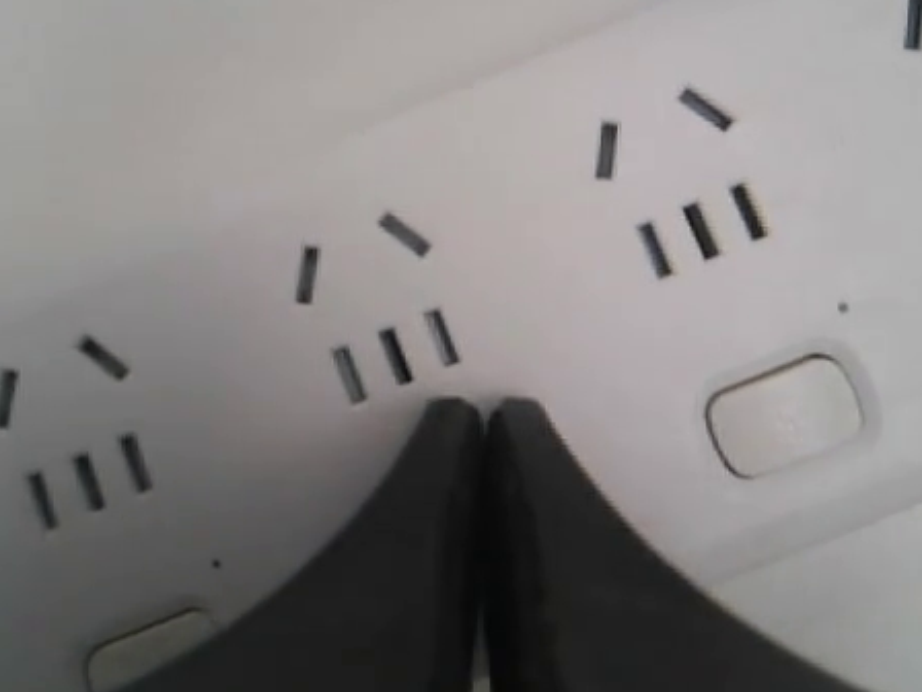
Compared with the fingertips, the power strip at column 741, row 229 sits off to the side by 0.032 m right.
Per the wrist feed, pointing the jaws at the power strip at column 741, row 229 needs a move up.
